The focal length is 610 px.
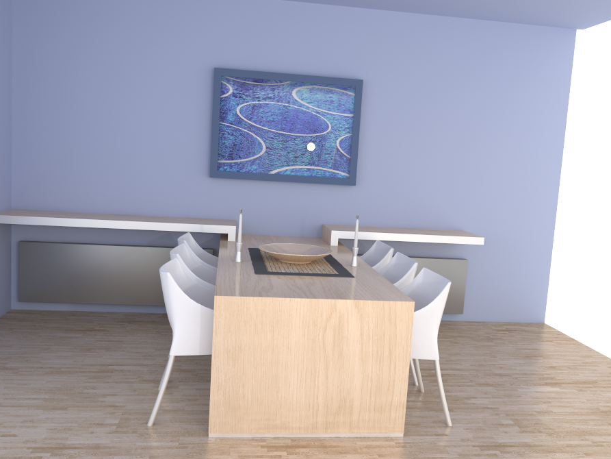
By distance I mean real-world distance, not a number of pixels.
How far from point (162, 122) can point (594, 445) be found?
12.7 ft

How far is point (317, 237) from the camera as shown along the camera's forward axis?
210 inches

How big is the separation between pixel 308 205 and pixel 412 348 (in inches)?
89.7

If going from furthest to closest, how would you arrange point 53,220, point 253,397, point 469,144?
point 469,144
point 53,220
point 253,397

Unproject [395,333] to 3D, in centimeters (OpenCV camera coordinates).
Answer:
(46, 53, 307)

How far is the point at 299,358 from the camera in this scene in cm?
303

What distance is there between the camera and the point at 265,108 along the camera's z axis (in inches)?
200

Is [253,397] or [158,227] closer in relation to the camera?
[253,397]

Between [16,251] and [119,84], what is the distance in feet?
5.32

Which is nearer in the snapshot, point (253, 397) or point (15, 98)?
point (253, 397)

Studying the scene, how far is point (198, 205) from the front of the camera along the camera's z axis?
5.19 metres

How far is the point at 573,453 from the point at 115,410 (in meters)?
2.39

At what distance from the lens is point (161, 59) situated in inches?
197

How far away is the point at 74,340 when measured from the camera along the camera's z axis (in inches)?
172

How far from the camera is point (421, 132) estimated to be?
5.35m

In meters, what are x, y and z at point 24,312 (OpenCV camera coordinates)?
(-2.31, 0.69, 5.02)

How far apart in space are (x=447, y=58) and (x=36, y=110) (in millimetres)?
3481

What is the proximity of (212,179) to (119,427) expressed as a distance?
2.54m

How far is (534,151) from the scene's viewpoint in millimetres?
5500

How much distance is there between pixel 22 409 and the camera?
3.21 metres

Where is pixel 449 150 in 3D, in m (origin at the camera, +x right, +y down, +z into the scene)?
(1.29, -0.70, 5.40)

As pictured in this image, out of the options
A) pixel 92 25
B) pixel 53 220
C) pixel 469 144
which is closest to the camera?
pixel 53 220
